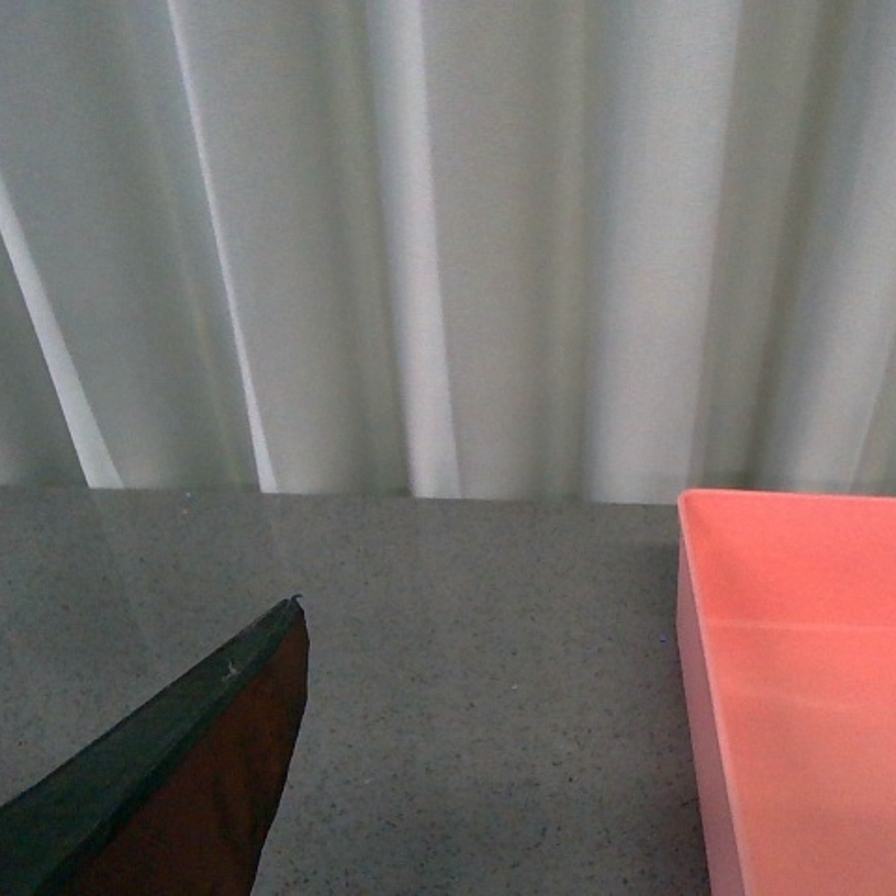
I need to line up with the smooth pink plastic-looking bin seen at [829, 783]. How far sideways? Round it.
=> Close to 15 cm right.
How far forward of the tool tip is the smooth pink plastic-looking bin, along the tool axis? Round it.
=> Something like 19 cm.
Am I supposed to move up or down in my camera frame to point at the smooth pink plastic-looking bin?
=> Down in the wrist-cam view.
